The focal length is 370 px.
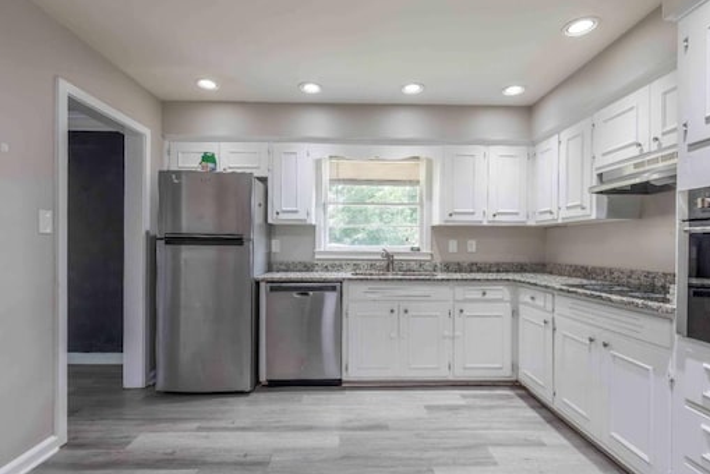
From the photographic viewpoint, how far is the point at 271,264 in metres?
3.63

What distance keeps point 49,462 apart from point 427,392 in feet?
7.99

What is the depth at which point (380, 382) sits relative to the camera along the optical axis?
10.2ft

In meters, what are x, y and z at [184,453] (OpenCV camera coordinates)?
(-0.96, 1.23, 2.12)

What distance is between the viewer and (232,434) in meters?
2.34

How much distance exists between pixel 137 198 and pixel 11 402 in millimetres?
1656

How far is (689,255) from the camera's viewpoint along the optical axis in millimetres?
1480

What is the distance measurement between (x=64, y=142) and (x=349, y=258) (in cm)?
230

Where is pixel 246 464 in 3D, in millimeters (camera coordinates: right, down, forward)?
(-583, 1223, 2011)

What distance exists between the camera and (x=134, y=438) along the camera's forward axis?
7.53 ft

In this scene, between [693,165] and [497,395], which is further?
[497,395]

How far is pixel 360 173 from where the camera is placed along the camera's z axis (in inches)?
147

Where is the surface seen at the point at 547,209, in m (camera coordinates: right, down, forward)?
(1.61, -0.23, 3.13)

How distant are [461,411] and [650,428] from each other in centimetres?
116

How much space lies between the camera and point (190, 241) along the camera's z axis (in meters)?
2.94

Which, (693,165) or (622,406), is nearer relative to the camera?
(693,165)

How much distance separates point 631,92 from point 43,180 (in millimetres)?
3362

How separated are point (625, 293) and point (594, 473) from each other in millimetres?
957

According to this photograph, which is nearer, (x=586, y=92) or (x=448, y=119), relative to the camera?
(x=586, y=92)

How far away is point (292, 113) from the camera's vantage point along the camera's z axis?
346 centimetres

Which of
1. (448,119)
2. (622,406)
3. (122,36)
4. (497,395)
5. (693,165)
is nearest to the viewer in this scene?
(693,165)

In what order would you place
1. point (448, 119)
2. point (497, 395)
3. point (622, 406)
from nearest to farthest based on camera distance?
point (622, 406)
point (497, 395)
point (448, 119)

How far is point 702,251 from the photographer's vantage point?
4.68 feet
